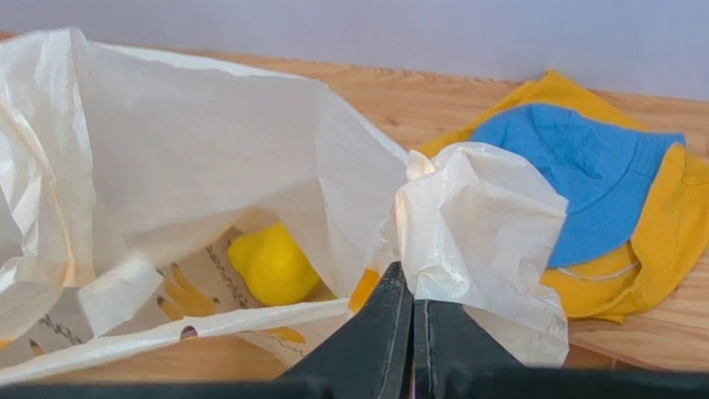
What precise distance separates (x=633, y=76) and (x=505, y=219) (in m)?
0.630

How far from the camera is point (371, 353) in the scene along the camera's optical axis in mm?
88

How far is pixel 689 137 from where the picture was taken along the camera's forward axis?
0.662m

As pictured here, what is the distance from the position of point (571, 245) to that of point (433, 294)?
1.570 ft

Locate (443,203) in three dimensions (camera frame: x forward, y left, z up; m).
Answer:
(0.141, -0.022, -0.001)

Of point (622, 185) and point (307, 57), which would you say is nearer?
point (622, 185)

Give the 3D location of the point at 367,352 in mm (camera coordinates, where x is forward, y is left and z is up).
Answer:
(88, -2, -23)

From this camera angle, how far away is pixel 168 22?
0.722 meters

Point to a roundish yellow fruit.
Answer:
[272, 263]

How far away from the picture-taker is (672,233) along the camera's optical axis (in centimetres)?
56.1

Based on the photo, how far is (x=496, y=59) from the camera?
69.5cm

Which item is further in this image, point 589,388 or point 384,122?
point 384,122

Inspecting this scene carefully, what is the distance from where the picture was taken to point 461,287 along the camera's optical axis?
12.4cm

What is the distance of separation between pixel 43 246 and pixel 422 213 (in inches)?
6.84

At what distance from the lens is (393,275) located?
0.133 metres

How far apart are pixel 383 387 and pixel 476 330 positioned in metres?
0.029

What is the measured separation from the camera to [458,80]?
71.7cm

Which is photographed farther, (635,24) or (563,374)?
(635,24)
